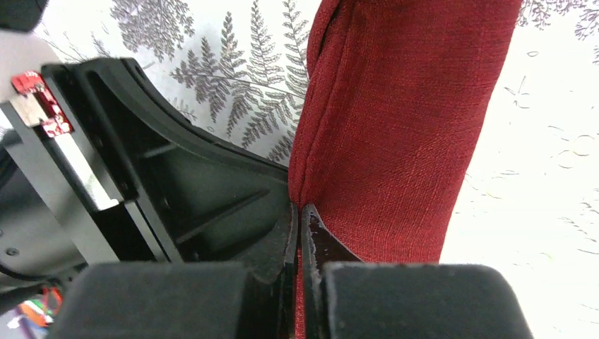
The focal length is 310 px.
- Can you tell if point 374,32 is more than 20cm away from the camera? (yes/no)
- No
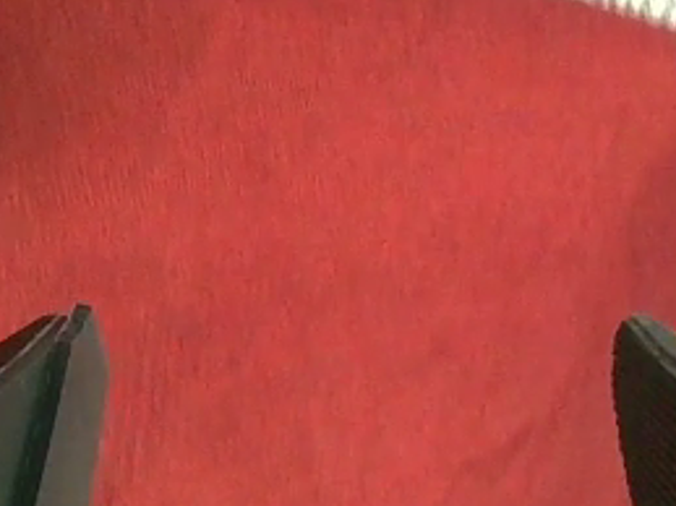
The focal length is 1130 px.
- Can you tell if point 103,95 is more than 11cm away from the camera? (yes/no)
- Yes
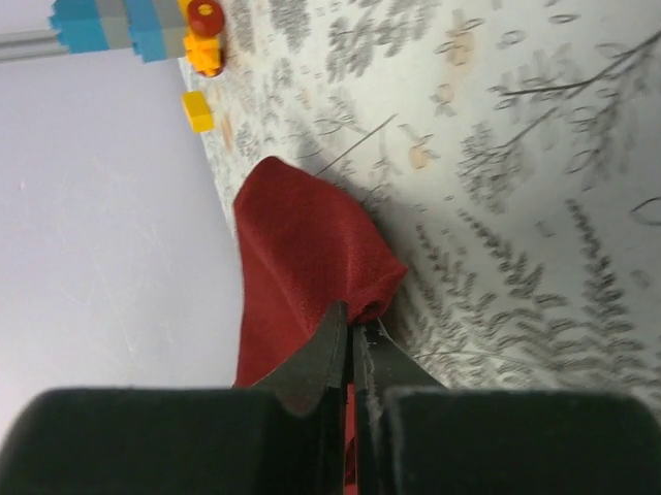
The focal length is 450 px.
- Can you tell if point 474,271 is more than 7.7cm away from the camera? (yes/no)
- Yes
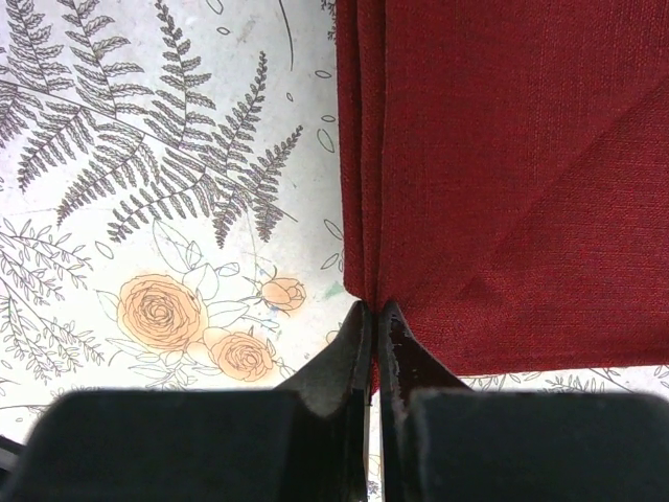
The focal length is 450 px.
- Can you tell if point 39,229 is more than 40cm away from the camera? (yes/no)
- No
